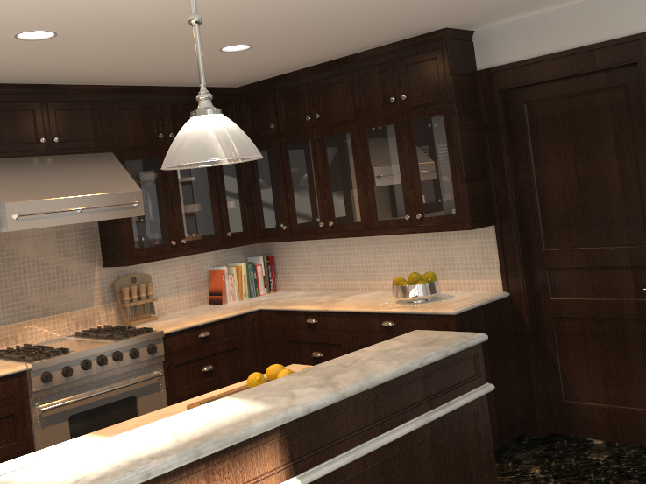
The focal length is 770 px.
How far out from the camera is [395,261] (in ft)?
18.4

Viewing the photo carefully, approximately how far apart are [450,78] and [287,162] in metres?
1.55

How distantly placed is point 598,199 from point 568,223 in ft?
0.79

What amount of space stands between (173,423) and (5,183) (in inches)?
113

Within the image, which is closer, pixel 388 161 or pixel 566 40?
pixel 566 40

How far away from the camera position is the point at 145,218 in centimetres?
541

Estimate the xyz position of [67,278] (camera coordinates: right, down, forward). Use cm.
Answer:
(-175, 25, 527)

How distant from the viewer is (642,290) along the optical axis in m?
4.54

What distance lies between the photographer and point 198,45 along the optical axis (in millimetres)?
2349

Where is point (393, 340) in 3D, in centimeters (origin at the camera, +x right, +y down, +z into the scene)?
(26, 37, 295)

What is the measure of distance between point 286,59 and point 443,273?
1798 mm

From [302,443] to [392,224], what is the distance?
3077 millimetres

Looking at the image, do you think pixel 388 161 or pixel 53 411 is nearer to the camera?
pixel 53 411

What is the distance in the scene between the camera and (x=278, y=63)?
519 cm

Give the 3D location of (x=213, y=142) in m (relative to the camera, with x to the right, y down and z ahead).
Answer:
(-0.32, -0.29, 2.25)

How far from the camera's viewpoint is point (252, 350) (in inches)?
223

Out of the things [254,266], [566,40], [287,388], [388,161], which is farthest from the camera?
[254,266]

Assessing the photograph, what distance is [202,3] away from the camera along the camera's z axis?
340 cm

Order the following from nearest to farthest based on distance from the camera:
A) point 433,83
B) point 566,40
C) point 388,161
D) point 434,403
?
point 434,403
point 566,40
point 433,83
point 388,161

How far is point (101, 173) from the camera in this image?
4.98m

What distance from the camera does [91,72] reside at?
15.3ft

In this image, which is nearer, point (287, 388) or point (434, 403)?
point (287, 388)

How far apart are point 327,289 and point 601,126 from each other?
2454mm
